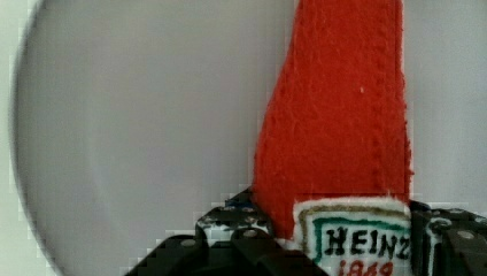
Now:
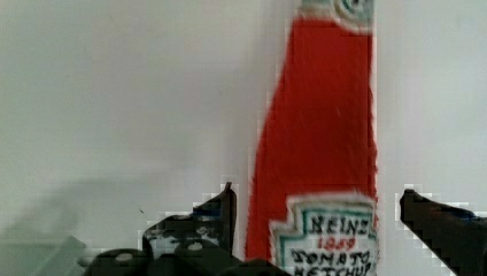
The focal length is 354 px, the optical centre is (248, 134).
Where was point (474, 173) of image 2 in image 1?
out of view
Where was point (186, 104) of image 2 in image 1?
out of view
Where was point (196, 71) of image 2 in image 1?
out of view
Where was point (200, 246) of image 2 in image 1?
on the gripper
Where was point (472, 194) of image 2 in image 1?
out of view
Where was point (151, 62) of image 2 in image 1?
out of view
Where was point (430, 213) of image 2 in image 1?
on the gripper
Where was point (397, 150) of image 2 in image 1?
out of view
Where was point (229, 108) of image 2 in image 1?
out of view
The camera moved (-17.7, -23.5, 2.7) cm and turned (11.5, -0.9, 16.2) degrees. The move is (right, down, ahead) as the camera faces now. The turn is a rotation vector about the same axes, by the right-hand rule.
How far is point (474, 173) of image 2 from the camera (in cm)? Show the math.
In image 1: out of view, so can't triangulate
Depth ~ 20.3 cm
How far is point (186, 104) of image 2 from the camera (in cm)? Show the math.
In image 1: out of view, so can't triangulate
Depth ~ 20.3 cm
